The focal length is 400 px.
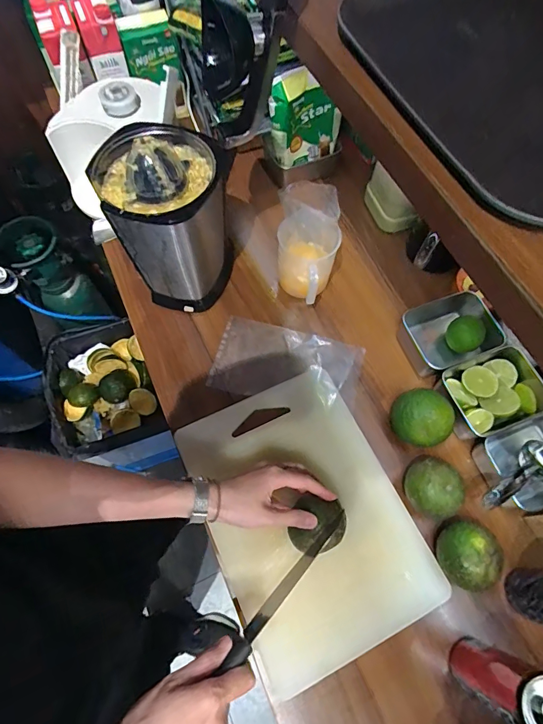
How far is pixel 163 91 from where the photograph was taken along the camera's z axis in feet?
2.023

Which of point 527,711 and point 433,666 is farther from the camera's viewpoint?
point 433,666

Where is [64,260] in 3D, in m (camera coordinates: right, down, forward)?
(-0.510, -0.250, 0.977)

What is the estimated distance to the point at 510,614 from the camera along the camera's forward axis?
50.6cm

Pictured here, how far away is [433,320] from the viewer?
66.0 cm

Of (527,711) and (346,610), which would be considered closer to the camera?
(527,711)

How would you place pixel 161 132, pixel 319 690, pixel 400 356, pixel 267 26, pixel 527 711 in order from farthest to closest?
pixel 400 356 → pixel 161 132 → pixel 319 690 → pixel 267 26 → pixel 527 711

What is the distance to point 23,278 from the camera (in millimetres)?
936

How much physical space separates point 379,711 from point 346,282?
1.957 feet

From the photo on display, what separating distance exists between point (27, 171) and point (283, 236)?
837 mm

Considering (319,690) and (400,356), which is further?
(400,356)

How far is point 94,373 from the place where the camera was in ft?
3.622

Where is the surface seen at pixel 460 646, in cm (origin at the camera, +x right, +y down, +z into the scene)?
(23.0, 34.5, 48.2)

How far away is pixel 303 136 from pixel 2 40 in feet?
1.676

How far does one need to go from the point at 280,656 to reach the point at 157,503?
257 mm

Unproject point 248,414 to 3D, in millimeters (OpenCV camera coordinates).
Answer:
(-34, 79, 593)

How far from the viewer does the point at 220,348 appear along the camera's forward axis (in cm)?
64.2

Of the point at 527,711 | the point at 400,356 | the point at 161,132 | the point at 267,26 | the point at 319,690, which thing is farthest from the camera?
the point at 400,356

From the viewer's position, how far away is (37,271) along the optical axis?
0.912 m

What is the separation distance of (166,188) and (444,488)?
51.4 centimetres

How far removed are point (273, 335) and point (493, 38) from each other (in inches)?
17.70

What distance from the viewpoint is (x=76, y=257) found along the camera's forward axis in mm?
1167

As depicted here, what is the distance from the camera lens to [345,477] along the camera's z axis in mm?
561
